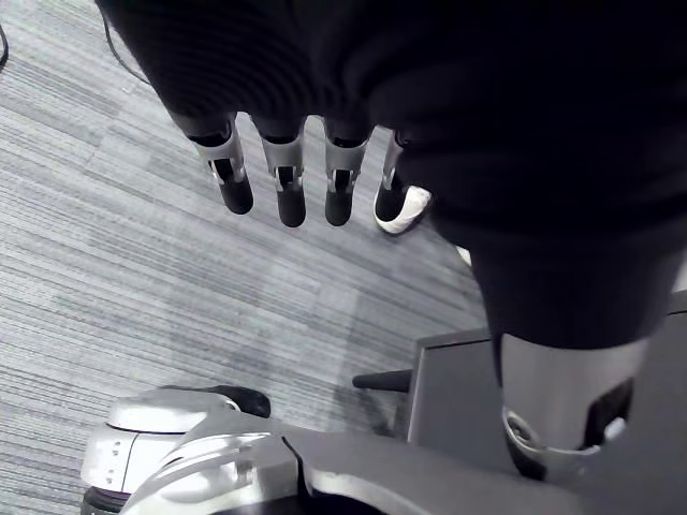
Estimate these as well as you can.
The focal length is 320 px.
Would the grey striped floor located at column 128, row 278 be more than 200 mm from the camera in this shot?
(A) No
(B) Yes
B
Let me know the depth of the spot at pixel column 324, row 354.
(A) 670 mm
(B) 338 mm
A
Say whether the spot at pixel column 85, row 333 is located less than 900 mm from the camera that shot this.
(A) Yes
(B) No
A
